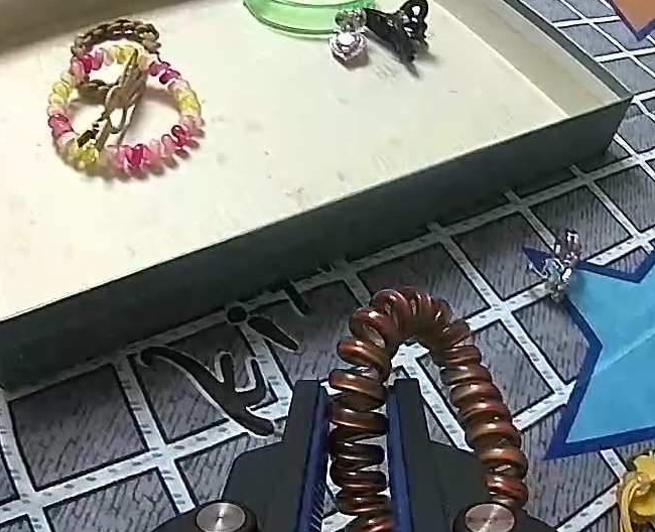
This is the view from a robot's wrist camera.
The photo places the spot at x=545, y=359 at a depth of 21.1cm.
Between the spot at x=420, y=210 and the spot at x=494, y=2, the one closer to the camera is the spot at x=420, y=210.
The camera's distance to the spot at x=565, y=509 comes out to 17.8cm.
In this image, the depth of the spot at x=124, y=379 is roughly 18.6cm.
